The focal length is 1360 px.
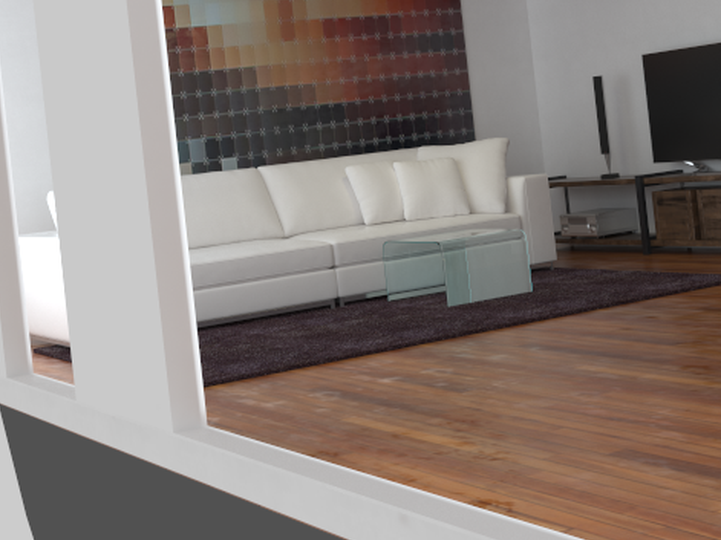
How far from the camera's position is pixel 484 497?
3.50 m

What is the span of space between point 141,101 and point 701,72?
540 cm

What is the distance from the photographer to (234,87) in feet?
28.5

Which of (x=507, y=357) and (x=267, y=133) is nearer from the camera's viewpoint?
(x=507, y=357)

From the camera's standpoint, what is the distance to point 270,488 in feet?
11.7

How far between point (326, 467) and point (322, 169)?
16.6 ft

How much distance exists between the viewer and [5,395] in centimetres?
554

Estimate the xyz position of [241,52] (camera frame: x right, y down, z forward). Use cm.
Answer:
(-77, -141, 871)

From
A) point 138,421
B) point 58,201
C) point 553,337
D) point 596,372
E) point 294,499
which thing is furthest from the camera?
point 553,337

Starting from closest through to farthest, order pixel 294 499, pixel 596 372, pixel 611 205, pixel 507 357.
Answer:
pixel 294 499 < pixel 596 372 < pixel 507 357 < pixel 611 205

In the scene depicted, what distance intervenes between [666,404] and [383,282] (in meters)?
3.38

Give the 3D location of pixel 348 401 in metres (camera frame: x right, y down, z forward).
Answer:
(-0.05, 0.47, 4.93)

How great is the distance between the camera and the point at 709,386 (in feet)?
15.1

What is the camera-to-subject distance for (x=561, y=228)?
32.9ft

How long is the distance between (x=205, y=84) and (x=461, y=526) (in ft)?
20.5

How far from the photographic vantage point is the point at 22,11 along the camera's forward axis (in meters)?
7.94

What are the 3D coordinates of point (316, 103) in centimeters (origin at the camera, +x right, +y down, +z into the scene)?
(-30, -111, 902)

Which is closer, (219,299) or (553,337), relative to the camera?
(553,337)

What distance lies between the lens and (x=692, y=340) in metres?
5.49

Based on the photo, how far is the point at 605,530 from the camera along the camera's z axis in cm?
315

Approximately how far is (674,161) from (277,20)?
2.70 m

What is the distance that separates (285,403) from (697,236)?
13.8ft

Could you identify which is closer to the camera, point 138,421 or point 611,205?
point 138,421
